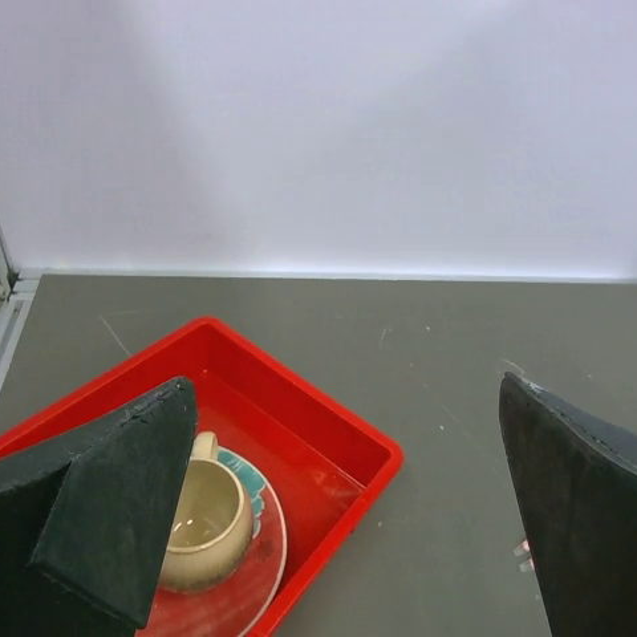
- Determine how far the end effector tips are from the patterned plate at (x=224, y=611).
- About 0.384 m.
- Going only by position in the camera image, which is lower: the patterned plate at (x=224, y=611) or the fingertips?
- The patterned plate at (x=224, y=611).
